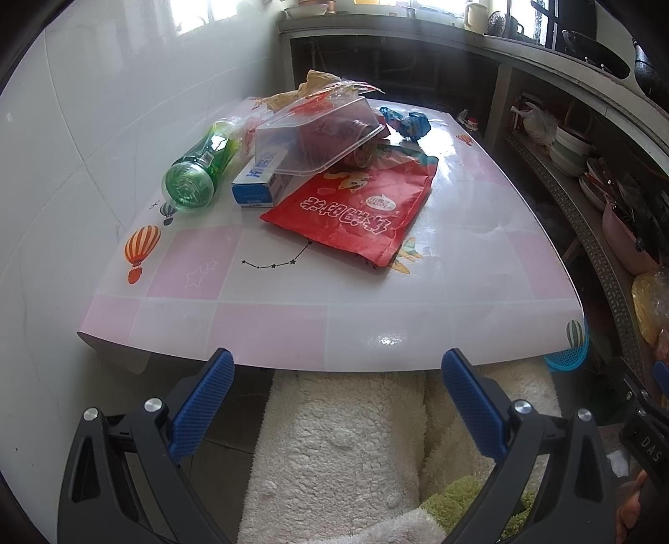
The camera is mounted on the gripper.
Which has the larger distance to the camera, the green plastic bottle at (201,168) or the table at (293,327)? the green plastic bottle
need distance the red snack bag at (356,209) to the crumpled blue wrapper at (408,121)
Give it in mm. 228 mm
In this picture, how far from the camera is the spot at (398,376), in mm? 189 mm
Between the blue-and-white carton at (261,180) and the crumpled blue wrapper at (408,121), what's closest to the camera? the blue-and-white carton
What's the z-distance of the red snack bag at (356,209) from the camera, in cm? 25.5 cm
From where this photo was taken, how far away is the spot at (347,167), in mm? 315 mm
